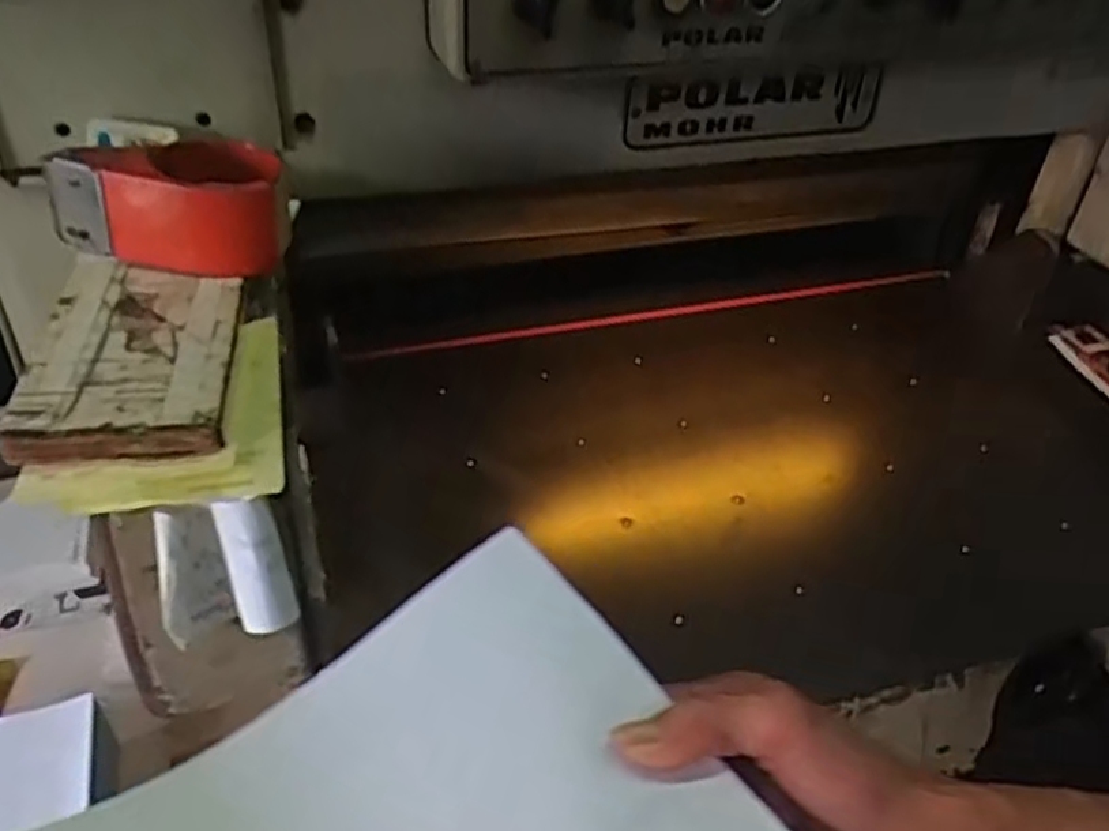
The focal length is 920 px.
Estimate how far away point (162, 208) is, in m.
0.557
